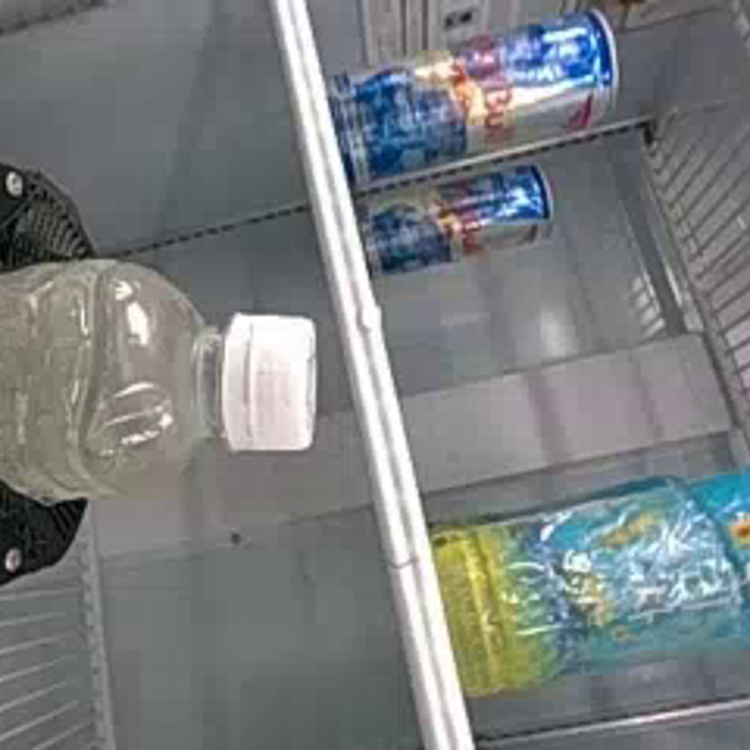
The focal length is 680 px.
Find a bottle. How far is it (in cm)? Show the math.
Pixel: (17, 376)
Opposite edges: (31, 270), (31, 495)
Size in pixels = 495 - 270 = 225 px
True size ≈ 4.6 cm
Distance from the camera = focal length × true size / size in pixels = 680 × 4.6 / 225 = 13.9 cm
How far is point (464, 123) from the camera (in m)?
0.319
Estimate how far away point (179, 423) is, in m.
0.142
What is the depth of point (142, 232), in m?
0.616
